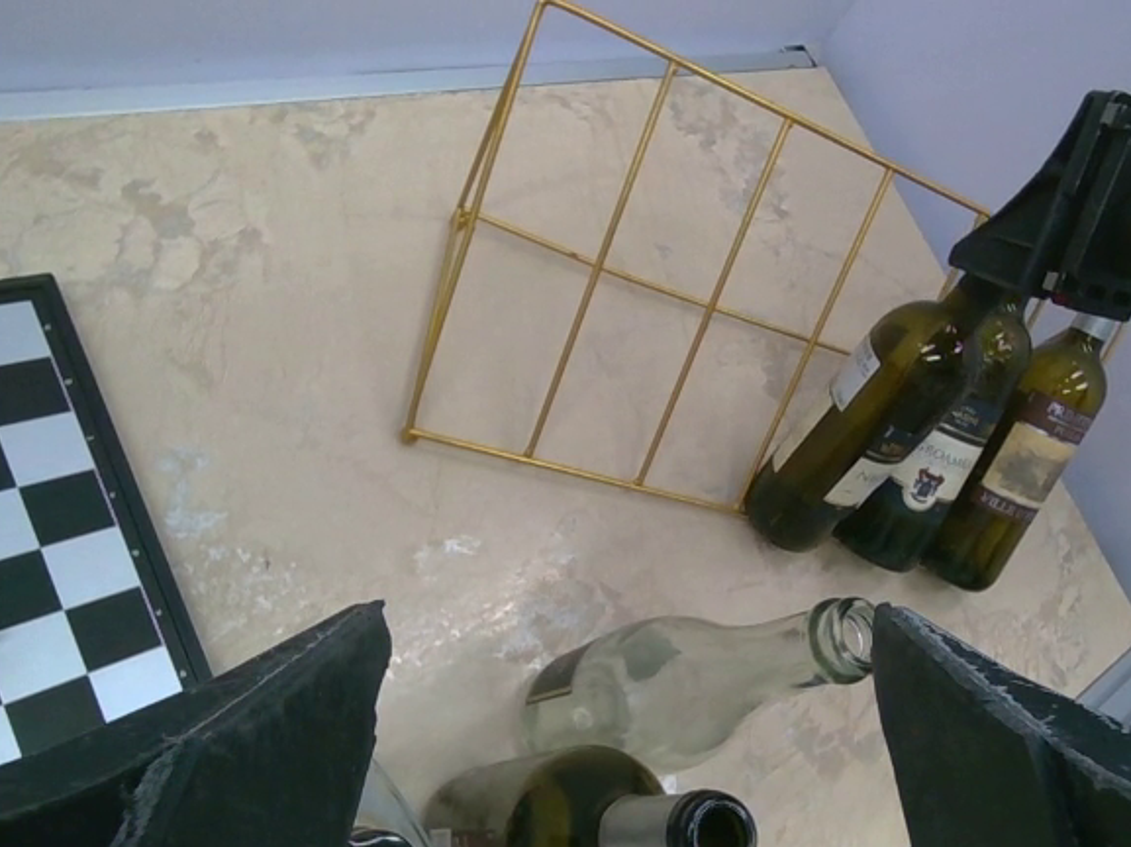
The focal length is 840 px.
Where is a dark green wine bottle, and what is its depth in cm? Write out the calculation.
Pixel: (888, 530)
Edge pixels: (867, 559), (1026, 330)
Span in pixels = √((1026 - 867)² + (559 - 330)²) = 279 px
True span ≈ 20.8 cm
Depth = focal length × true span / span in pixels = 840 × 20.8 / 279 = 62.6 cm
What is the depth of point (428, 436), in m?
0.559
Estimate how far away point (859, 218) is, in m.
0.875
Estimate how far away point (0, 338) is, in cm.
45.9
